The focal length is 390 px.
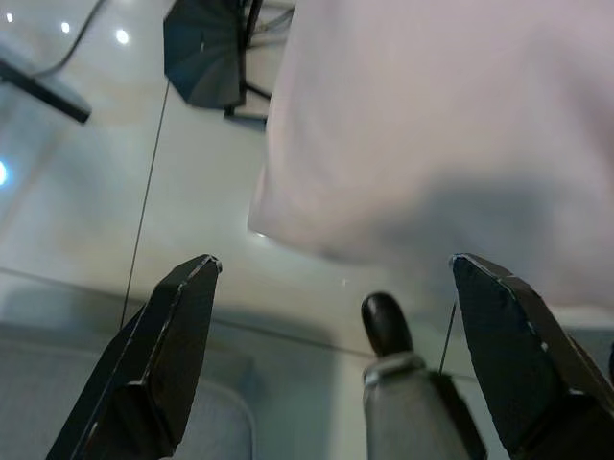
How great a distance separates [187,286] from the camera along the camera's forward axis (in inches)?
3.46

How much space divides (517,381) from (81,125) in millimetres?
958

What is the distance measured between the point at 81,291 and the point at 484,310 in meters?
0.892

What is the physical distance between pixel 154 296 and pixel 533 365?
0.253ft

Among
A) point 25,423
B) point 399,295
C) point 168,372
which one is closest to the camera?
point 168,372

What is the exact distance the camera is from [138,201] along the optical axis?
2.601 ft

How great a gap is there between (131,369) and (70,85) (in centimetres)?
97.1

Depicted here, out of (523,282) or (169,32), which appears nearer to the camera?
(523,282)

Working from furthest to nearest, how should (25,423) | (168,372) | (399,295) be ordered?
(399,295)
(25,423)
(168,372)

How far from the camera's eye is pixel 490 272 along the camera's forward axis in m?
0.093

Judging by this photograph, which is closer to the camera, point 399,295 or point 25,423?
point 25,423

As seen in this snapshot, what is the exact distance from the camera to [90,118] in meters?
0.833

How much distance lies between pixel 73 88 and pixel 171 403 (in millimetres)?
964

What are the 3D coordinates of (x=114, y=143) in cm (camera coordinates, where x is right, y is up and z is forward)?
(-41.3, 18.1, 82.3)

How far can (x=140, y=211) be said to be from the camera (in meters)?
0.791

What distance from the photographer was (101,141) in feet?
2.719

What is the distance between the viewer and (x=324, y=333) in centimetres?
69.7

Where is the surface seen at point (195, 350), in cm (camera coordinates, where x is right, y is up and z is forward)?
(-2.6, -2.8, 9.0)

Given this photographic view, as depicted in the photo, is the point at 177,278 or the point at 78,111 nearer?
the point at 177,278

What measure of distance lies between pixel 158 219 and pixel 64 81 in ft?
1.255

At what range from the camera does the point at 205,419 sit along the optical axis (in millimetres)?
375

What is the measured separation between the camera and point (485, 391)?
0.091m

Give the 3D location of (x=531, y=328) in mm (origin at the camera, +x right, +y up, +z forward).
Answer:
(43, -19, 75)
